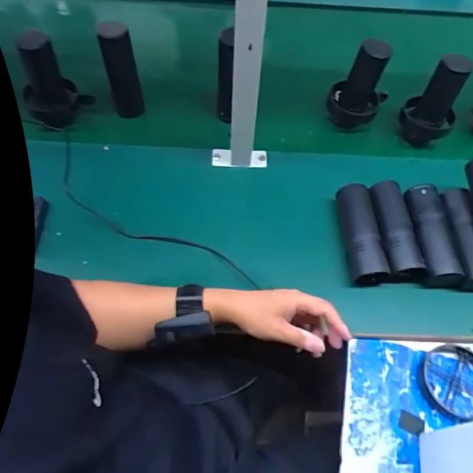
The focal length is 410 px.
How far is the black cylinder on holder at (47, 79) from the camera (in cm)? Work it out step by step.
Edge pixels: (15, 40), (74, 118)
True span ≈ 17.1 cm
Span in pixels = √((74 − 15)² + (118 − 40)²) = 98 px
Depth = focal length × true span ÷ span in pixels = 410 × 17.1 ÷ 98 = 71.5 cm
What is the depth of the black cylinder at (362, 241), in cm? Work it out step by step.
Edge pixels: (348, 184), (373, 285)
True span ≈ 16.7 cm
Span in pixels = √((373 − 348)² + (285 − 184)²) = 104 px
Depth = focal length × true span ÷ span in pixels = 410 × 16.7 ÷ 104 = 65.8 cm
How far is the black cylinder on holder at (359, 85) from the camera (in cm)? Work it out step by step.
Edge pixels: (390, 46), (335, 126)
True span ≈ 17.9 cm
Span in pixels = √((390 − 335)² + (126 − 46)²) = 97 px
Depth = focal length × true span ÷ span in pixels = 410 × 17.9 ÷ 97 = 75.7 cm
